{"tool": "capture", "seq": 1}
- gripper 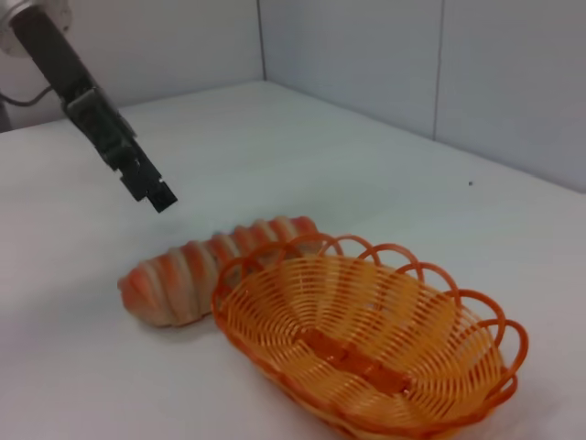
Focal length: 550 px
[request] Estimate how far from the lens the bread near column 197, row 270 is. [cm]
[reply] 36.1 centimeters.
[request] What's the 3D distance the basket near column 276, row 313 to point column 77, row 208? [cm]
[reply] 29.2 centimeters.
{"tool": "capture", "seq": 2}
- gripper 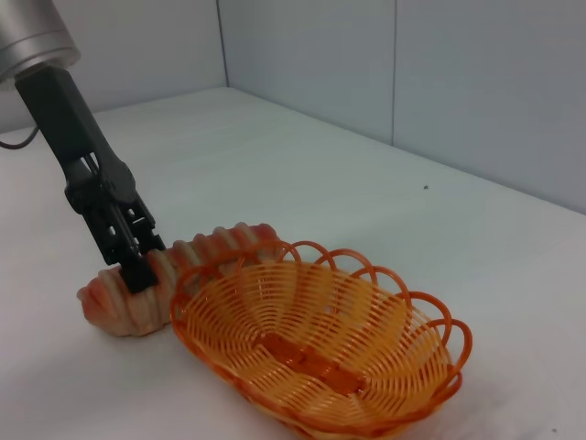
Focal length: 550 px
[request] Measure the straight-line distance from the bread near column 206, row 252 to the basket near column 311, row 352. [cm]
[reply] 10.6 centimeters.
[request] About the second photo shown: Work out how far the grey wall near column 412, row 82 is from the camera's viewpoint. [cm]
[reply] 60.1 centimeters.
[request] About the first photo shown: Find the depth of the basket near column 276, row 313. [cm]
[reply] 34.8 centimeters.
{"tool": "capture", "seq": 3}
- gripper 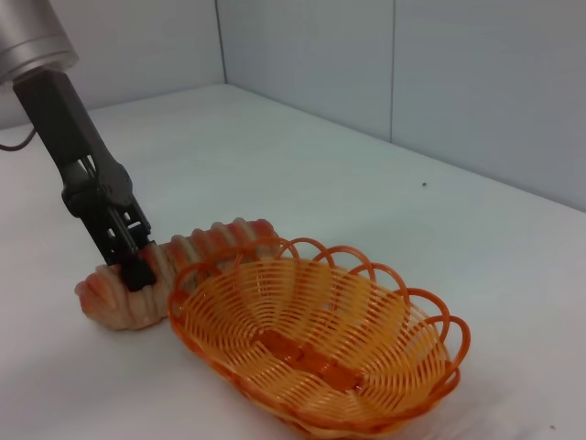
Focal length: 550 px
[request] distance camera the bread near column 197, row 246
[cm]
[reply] 38.8 centimeters.
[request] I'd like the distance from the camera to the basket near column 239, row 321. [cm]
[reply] 35.5 centimeters.
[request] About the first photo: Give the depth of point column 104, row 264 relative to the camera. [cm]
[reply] 44.7 centimeters.
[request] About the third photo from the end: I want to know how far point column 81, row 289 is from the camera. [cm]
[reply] 41.7 centimeters.
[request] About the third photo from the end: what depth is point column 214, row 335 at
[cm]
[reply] 35.5 centimeters.
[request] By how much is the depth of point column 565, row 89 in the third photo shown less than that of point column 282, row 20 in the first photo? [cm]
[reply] 40.5 centimeters.
